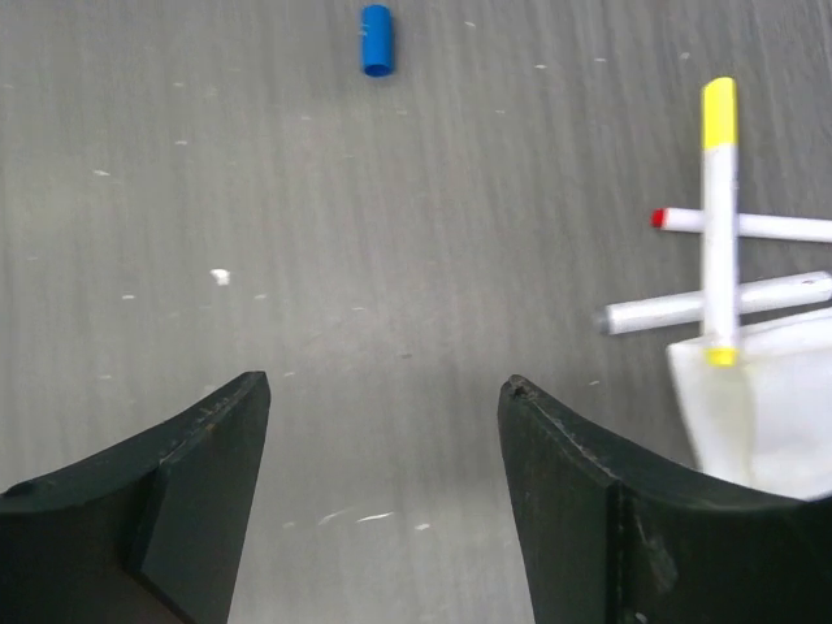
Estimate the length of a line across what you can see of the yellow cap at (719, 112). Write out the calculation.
Real size ≈ 2.9 cm
Opposite edges: (719, 78), (719, 144)
Apparent size = 144 - 78 = 66 px
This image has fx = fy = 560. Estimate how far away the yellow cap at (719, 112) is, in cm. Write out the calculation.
Depth = focal length × real size / apparent size = 560 × 2.9 / 66 = 24.6 cm
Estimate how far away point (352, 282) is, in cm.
29.1
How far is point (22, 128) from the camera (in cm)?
35.6
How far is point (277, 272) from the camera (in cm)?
30.3
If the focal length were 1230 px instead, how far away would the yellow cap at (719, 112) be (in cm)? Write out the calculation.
Depth = focal length × real size / apparent size = 1230 × 2.9 / 66 = 54.0 cm
